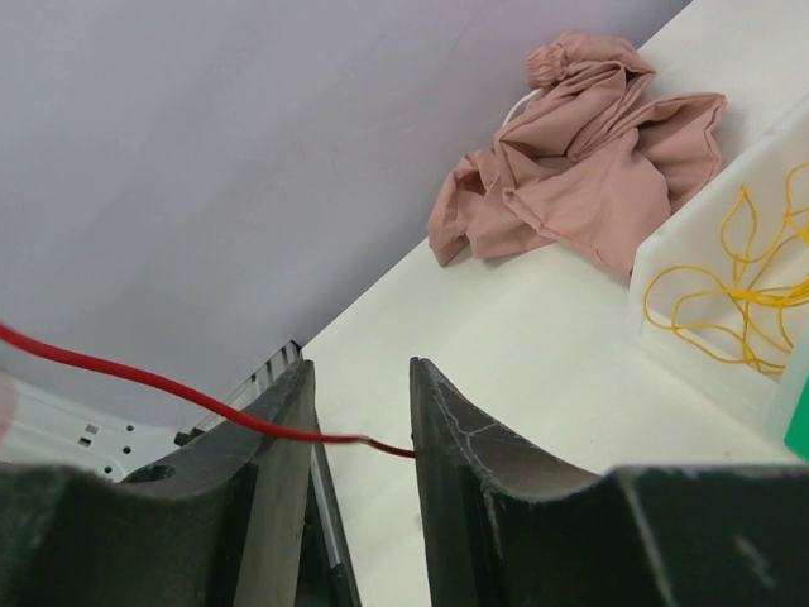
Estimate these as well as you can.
Operator: Lateral offset direction of the pink cloth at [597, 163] relative to the TCP: left or right?
Robot: right
Operator: Tell me the distance from the viewpoint to the pink cloth. (Unit: inches)
Robot: 19.6
